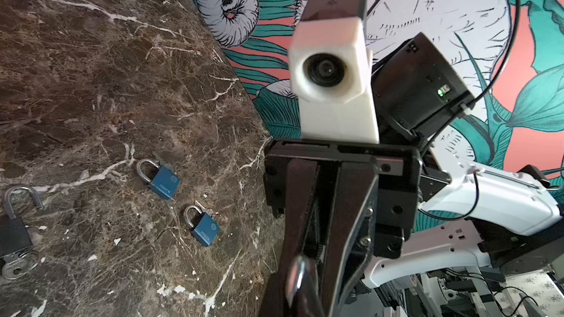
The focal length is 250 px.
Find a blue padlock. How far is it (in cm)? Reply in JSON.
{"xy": [165, 181], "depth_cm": 36.9}
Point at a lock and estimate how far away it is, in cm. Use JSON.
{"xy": [3, 242], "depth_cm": 22.1}
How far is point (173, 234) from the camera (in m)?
0.360
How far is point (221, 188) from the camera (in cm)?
47.4
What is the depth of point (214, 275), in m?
0.384
